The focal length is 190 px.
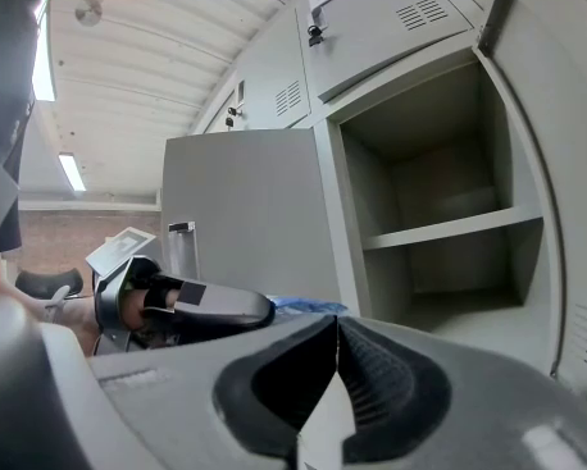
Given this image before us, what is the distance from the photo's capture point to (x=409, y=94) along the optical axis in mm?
249

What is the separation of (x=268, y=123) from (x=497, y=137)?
1.556ft

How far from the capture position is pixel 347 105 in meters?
0.260

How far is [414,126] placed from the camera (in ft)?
1.136

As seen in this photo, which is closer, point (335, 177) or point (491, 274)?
point (335, 177)

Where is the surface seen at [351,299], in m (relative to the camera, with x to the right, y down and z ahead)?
(0.084, 0.097, 0.273)

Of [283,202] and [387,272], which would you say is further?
[387,272]

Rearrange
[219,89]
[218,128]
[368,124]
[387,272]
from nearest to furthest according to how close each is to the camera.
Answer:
1. [368,124]
2. [387,272]
3. [219,89]
4. [218,128]

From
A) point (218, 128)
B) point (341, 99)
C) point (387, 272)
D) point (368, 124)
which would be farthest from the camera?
point (218, 128)

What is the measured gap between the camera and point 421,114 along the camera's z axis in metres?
0.301

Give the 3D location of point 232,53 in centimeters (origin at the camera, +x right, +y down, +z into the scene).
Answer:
(-65.5, -167.2, 139.1)

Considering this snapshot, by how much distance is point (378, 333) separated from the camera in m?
0.077

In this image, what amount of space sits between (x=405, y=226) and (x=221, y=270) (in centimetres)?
56.2

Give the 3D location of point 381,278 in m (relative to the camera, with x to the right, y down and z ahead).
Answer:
(0.180, 0.094, 0.371)

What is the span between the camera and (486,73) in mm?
136

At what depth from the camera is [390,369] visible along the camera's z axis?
60 mm

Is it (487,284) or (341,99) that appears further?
(487,284)

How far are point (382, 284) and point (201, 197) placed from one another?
0.370m

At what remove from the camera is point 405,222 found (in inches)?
22.41

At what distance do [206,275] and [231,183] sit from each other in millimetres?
139

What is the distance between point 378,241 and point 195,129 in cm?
276.3

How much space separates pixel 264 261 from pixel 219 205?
106 millimetres

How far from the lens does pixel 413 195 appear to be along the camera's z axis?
0.544 m
